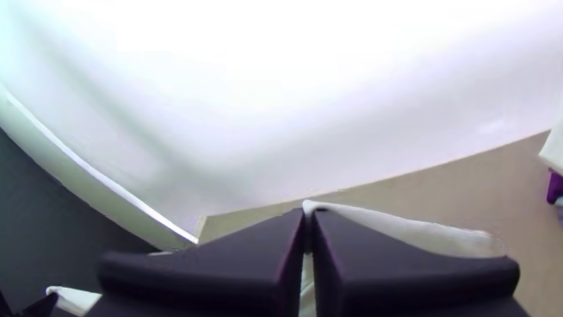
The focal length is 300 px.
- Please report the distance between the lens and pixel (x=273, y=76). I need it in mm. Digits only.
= 462
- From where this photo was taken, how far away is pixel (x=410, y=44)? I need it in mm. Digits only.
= 355
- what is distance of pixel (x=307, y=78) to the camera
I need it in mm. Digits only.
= 450
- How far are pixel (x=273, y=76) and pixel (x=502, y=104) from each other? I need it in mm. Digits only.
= 379
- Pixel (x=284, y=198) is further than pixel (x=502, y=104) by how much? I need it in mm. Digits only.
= 382
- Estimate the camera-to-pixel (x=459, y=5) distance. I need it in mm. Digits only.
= 289
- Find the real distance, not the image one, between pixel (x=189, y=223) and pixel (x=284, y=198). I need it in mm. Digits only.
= 539
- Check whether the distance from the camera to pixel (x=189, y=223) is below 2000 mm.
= Yes
